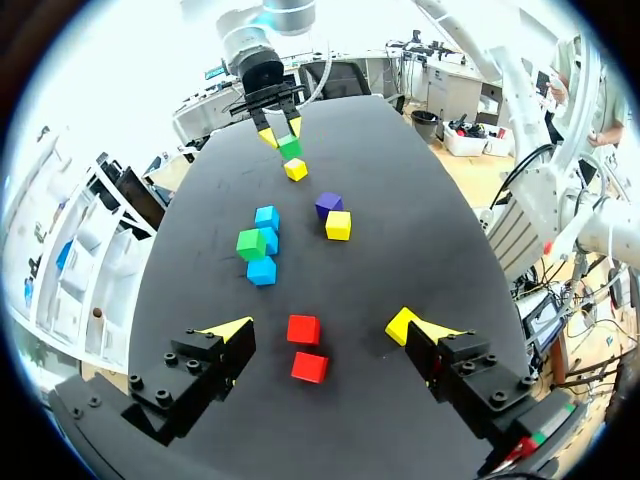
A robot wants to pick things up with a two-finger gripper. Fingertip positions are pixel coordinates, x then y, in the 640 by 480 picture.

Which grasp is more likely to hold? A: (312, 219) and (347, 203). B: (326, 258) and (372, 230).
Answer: A

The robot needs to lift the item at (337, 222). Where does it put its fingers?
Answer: [[314, 211], [357, 229]]

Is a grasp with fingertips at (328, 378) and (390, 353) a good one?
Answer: No

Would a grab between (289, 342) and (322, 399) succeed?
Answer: No

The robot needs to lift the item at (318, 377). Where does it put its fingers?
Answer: [[290, 361], [335, 372]]

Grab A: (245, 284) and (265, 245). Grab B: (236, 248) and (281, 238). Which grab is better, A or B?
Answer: B

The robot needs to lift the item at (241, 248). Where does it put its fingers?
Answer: [[240, 261], [274, 256]]

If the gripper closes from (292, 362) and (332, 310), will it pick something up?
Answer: No

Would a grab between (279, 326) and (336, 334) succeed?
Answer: Yes

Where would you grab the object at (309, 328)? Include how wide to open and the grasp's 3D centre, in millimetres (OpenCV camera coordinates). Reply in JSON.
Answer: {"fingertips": [[285, 330], [328, 334]], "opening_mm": 53, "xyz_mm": [-27, 106, 235]}

